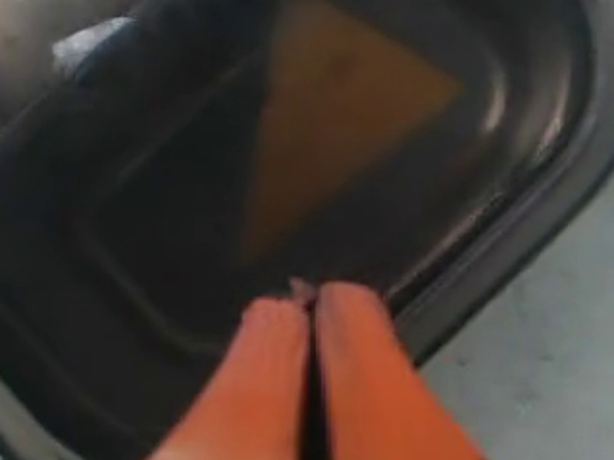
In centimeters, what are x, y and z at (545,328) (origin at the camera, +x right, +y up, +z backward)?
(6.1, -2.5, -25.0)

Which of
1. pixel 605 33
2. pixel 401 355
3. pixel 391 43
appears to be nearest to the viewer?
pixel 401 355

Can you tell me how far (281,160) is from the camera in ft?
0.82

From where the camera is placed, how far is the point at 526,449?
25.1 cm

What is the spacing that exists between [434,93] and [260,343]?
15.3cm

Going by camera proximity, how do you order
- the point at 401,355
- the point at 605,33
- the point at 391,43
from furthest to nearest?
the point at 391,43, the point at 605,33, the point at 401,355

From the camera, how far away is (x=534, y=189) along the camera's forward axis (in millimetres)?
183

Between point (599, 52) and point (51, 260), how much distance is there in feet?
0.49

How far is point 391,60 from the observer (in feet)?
0.79

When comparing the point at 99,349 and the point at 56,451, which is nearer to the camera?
the point at 56,451

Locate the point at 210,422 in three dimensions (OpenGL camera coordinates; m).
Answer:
(-0.008, -0.017, -0.087)

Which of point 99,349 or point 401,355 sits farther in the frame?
point 99,349

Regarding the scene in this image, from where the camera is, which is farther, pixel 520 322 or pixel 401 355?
pixel 520 322

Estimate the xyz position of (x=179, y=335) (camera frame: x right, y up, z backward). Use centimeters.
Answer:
(-3.3, -2.7, -25.6)

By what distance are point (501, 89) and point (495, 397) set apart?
0.260 feet

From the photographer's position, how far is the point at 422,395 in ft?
0.30

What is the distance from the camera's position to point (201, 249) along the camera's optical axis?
10.01 inches

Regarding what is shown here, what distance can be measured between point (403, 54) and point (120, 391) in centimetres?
11.4

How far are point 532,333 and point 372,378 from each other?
0.16 m

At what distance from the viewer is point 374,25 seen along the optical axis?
9.61 inches

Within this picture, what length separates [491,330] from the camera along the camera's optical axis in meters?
0.25

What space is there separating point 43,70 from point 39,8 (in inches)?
0.67

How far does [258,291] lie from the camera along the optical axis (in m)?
0.25
